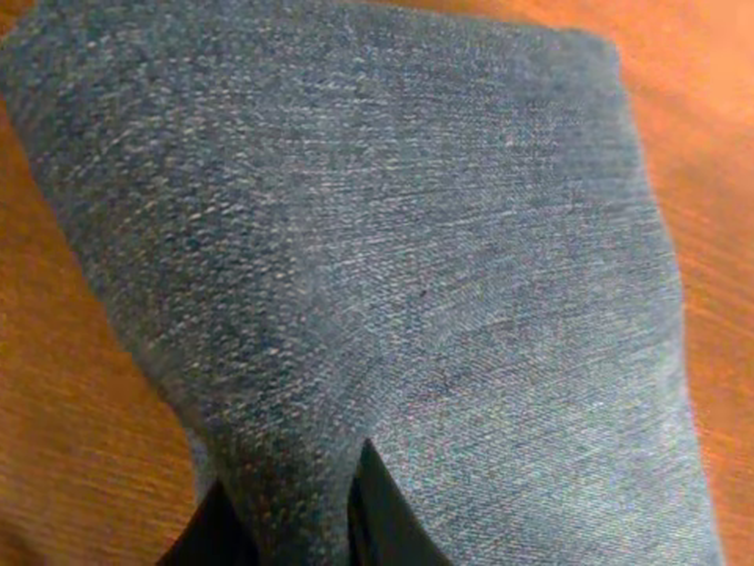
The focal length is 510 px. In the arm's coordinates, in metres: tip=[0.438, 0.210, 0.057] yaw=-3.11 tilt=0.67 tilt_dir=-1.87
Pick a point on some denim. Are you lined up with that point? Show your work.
Denim: at (473, 313)
Spot straight below the gripper: (252, 427)
Error right in the image ≈ 0.073 m
Error up in the image ≈ 0.038 m
Image right, in the arm's axes = (cos(yaw), sin(yaw)) = (cos(-3.11), sin(-3.11)) = (-1.000, -0.032)
Image up, in the arm's axes = (-sin(yaw), cos(yaw)) = (0.032, -1.000)
Move = error right * image right + error up * image up = 0.073 * (-1.000, -0.032) + 0.038 * (0.032, -1.000) = (-0.072, -0.040) m
Target = tip + move = (0.438, 0.210) + (-0.072, -0.040) = (0.366, 0.170) m
Distance to move = sqrt((-0.072)^2 + (-0.040)^2) = 0.082 m
Lined up (within 0.02 m)? 0.082 >= 0.02, so no
